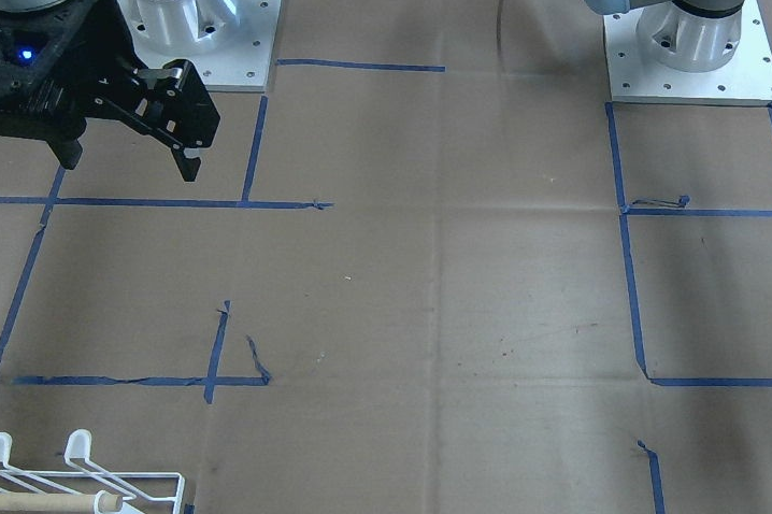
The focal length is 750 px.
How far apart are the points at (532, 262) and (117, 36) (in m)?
0.568
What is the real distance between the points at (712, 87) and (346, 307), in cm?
61.1
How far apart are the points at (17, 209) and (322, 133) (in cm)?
38.8
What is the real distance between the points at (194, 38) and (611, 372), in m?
0.741
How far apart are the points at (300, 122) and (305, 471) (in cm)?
48.6
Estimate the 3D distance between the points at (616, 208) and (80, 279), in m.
0.671
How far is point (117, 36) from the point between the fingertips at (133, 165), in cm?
13.9
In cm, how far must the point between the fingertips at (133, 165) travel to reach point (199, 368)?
33.7
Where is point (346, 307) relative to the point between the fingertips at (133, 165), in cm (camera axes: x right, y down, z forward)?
10.0, 12.5, 32.2
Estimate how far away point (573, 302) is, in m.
0.912
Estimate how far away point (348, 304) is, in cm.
90.0
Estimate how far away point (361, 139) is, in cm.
102.5
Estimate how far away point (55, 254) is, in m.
0.909
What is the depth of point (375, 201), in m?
0.975
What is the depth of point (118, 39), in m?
0.465
